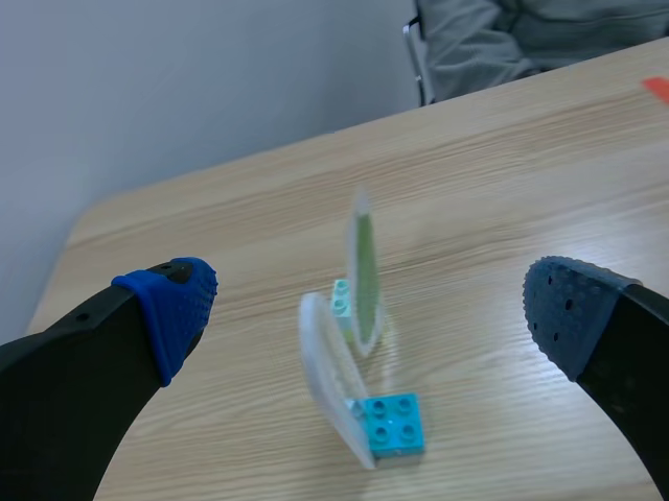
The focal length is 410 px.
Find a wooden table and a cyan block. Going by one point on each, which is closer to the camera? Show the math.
Wooden table: at (502, 176), depth ≈ 38.0 cm
Cyan block: at (392, 424), depth ≈ 25.7 cm
Depths: 25.7 < 38.0
Answer: cyan block
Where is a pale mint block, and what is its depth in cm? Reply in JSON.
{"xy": [341, 300], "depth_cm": 30.2}
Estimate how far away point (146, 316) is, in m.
0.087
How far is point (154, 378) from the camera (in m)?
0.093
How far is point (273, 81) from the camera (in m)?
0.652
